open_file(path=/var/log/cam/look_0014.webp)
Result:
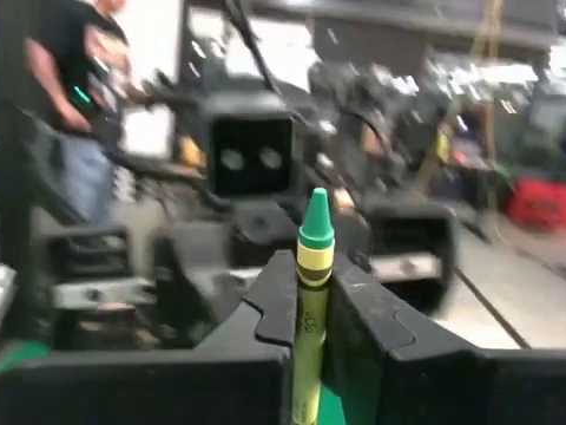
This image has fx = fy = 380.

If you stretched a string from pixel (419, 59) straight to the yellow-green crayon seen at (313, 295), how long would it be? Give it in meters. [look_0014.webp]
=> 4.2
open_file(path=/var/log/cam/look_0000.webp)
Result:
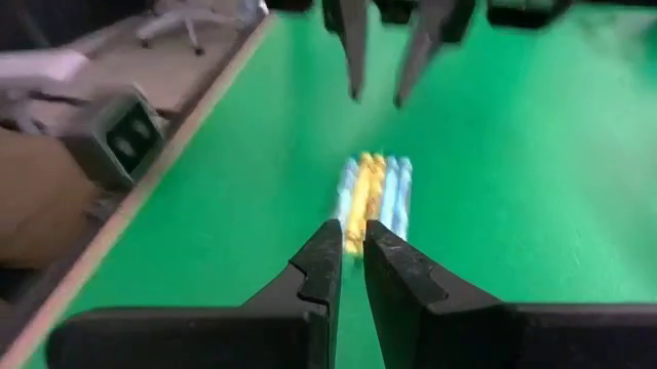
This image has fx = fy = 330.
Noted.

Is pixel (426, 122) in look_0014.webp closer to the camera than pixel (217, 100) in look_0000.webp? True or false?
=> false
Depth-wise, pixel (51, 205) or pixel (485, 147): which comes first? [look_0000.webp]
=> pixel (51, 205)
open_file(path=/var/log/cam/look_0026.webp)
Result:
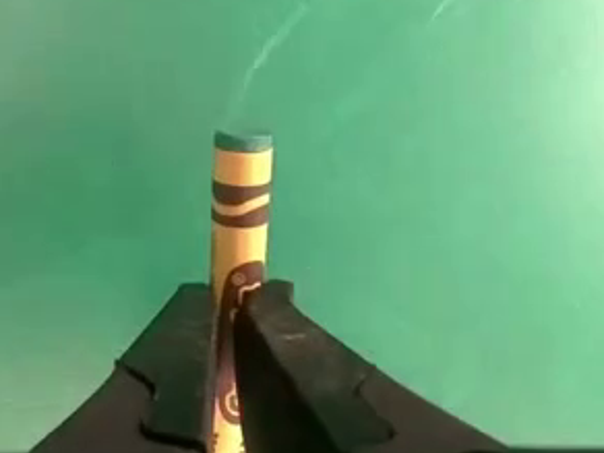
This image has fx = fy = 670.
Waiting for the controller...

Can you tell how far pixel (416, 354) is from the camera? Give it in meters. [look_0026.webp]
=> 0.2
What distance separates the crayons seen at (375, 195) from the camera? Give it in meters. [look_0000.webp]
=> 0.2
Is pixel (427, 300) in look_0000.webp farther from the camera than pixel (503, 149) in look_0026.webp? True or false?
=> false
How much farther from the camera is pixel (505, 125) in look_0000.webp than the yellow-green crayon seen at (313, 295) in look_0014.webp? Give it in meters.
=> 0.2
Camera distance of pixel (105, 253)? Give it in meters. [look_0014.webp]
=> 0.2
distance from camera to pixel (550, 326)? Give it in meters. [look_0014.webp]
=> 2.5
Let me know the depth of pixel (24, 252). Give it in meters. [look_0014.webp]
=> 0.5
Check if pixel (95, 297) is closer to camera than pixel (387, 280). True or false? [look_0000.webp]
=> false
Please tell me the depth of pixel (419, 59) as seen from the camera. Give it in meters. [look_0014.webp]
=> 3.7
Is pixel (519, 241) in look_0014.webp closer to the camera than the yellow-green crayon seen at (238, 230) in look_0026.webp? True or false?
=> false
